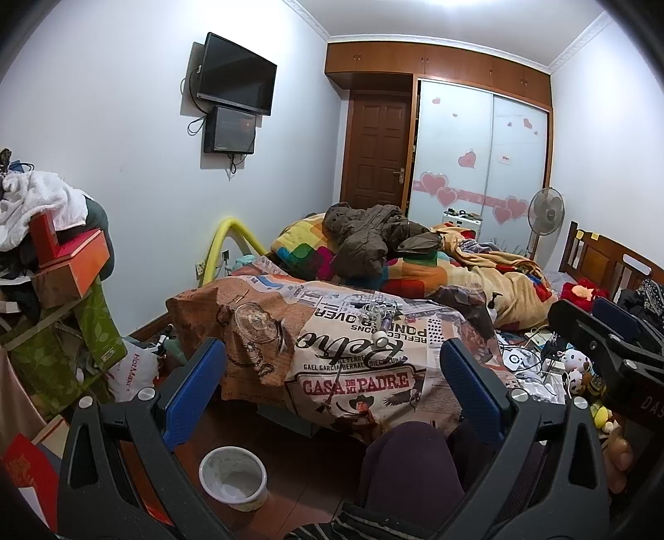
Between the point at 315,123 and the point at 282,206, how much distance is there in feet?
3.409

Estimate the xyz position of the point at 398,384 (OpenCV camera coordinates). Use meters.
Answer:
(0.155, 0.276, 0.544)

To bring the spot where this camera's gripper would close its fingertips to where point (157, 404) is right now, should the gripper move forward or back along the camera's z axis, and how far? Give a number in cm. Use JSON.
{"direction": "back", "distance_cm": 6.7}

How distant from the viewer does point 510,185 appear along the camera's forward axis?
6.671ft

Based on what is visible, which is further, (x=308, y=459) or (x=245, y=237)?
(x=245, y=237)

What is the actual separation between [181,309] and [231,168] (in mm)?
1169

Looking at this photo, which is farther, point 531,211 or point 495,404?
point 531,211

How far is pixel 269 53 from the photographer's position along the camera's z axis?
141.2cm

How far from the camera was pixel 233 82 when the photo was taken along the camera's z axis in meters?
1.150

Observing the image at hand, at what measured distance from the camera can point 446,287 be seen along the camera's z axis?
2.929 ft

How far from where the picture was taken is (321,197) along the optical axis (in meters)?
3.040

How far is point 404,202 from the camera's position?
2499mm

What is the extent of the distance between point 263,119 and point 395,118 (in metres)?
1.877

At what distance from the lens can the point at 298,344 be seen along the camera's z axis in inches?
24.25

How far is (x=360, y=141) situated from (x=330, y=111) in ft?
1.902

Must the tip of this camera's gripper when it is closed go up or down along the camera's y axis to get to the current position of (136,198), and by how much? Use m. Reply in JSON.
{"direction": "up", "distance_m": 0.369}

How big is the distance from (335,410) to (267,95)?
1884 mm

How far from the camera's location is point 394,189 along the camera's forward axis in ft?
10.042

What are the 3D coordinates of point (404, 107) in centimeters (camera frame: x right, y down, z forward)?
(89.7, -202.0, 265.5)

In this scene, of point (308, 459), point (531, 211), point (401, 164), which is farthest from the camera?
point (401, 164)

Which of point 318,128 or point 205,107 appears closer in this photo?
point 205,107

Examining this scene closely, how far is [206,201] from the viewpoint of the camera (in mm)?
1394

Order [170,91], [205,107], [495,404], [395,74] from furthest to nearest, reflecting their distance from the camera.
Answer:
[395,74]
[205,107]
[170,91]
[495,404]

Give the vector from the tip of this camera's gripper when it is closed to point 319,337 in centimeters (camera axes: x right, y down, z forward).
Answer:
(-3.5, 14.3, 50.4)

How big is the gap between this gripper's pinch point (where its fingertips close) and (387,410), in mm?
492

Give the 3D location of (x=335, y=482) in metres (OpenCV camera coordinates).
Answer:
(0.008, 0.704, 0.616)

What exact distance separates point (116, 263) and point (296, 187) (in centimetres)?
181.2
